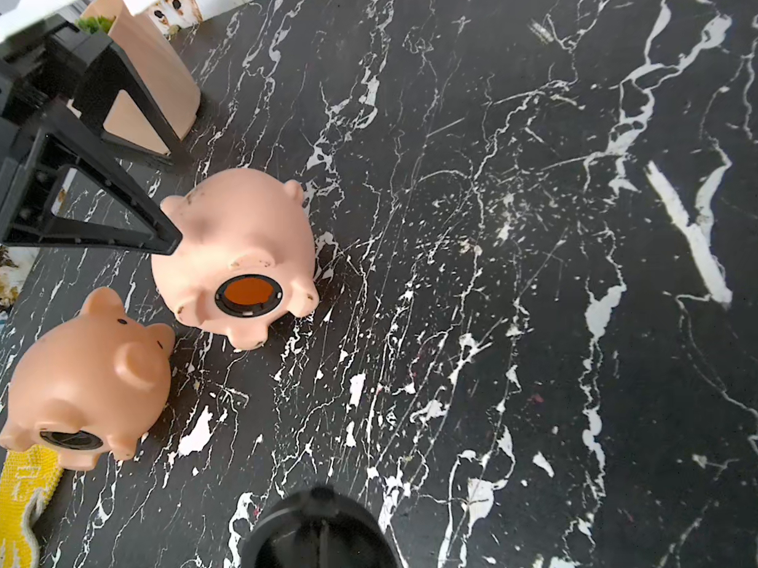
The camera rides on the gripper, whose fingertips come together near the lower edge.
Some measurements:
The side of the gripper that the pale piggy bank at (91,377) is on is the left.
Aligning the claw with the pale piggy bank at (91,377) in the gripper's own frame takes 0.166 m to the left and 0.083 m down.
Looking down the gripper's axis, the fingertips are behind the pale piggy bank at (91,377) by 0.179 m.
